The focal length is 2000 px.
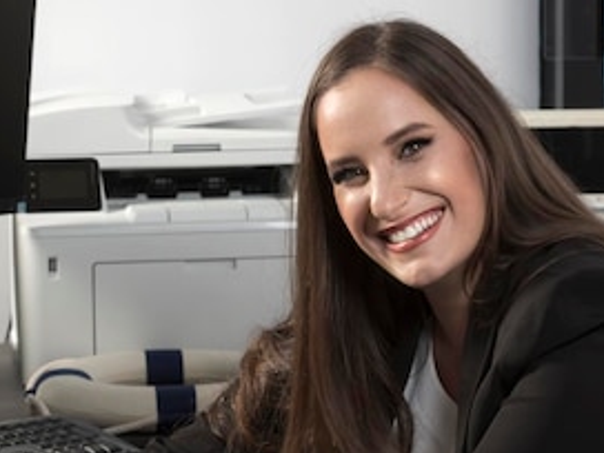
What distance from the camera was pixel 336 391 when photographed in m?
2.00

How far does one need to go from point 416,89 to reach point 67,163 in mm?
969

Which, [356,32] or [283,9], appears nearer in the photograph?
[356,32]

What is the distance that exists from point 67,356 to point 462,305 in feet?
2.96

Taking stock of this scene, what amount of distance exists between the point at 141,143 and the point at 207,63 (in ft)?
1.39

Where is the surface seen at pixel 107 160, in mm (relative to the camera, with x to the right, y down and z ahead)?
(-278, -94, 2868)

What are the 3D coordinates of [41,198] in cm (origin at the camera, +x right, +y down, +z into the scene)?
(-36, -4, 277)

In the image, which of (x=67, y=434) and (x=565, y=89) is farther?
(x=565, y=89)

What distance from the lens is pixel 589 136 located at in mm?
3214

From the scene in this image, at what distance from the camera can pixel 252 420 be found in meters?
2.07

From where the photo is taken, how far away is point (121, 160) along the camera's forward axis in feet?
9.42

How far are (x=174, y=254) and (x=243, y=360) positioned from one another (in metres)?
0.67

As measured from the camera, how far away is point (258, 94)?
3201mm

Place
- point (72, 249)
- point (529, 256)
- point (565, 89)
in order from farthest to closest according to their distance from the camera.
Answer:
point (565, 89) > point (72, 249) > point (529, 256)

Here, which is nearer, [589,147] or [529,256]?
[529,256]

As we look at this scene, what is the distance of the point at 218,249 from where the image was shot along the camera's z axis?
2809 millimetres

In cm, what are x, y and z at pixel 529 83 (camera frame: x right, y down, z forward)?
(38, -24, 336)

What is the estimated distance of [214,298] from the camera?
9.23ft

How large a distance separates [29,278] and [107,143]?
231 mm

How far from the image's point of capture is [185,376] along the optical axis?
2665 millimetres

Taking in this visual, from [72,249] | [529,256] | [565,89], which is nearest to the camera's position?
[529,256]

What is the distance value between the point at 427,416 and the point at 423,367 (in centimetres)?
5

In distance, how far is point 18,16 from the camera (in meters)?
2.41
